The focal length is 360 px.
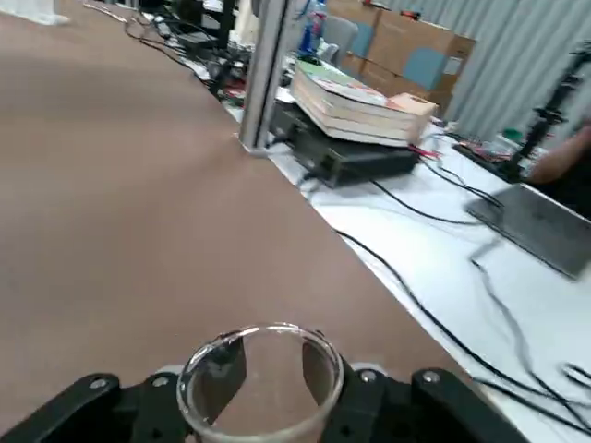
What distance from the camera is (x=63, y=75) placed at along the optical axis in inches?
27.13

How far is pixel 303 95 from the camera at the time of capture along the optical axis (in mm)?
706

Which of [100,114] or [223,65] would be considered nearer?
[100,114]

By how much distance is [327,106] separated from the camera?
61.6 cm

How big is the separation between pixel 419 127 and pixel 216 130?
0.507 m

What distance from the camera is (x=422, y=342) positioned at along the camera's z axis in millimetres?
366

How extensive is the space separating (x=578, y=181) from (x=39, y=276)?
4.828 feet

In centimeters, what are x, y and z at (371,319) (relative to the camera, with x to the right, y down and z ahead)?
(7.8, 10.2, 37.4)

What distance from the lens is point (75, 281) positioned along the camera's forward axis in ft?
1.043

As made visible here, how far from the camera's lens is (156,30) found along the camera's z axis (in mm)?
1193

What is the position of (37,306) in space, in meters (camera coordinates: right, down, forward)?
(-0.211, 0.069, 0.289)

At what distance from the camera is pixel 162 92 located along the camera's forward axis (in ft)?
2.453

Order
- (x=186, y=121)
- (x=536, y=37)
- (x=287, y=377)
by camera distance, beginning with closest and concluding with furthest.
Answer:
(x=287, y=377) < (x=186, y=121) < (x=536, y=37)

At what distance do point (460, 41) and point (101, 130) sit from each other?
3420 millimetres

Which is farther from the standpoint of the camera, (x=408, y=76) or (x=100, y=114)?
(x=408, y=76)

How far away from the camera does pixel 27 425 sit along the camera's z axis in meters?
0.084

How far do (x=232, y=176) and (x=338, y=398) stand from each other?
1.546 feet

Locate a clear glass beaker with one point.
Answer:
[263,382]
